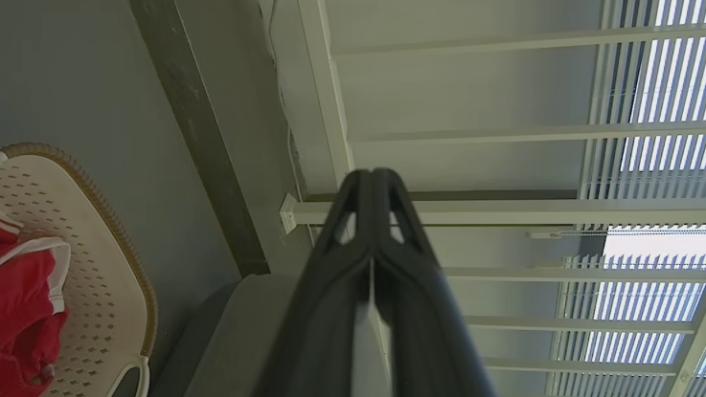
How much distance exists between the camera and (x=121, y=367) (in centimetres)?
50.5

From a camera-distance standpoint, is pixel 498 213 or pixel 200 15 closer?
pixel 200 15

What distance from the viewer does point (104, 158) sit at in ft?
2.13

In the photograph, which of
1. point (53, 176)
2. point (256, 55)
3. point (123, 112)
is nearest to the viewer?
point (53, 176)

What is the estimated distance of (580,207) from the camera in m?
1.01

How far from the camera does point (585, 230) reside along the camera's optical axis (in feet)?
3.60

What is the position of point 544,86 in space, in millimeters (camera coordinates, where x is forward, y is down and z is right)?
(986, -241, 411)

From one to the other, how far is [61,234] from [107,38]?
32.1 cm

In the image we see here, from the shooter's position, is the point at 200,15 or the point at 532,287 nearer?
the point at 200,15

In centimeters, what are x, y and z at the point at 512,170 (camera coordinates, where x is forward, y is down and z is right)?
(113.2, -6.9, 38.7)

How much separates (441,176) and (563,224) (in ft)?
1.01

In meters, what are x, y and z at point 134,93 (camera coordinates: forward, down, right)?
(0.705, -0.162, -0.336)

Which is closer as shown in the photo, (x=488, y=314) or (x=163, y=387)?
(x=163, y=387)

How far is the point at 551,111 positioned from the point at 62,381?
0.97 metres

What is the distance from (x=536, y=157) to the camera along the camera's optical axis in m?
1.10

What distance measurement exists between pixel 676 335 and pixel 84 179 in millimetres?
1393

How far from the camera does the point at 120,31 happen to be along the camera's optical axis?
0.67 metres

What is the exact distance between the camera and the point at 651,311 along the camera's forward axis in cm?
120.2

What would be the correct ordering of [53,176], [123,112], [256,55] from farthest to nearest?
[256,55] → [123,112] → [53,176]

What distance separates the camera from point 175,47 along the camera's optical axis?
0.73 metres

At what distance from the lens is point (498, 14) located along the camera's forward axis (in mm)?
958

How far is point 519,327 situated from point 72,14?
1.22 meters

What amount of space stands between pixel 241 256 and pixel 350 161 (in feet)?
1.03
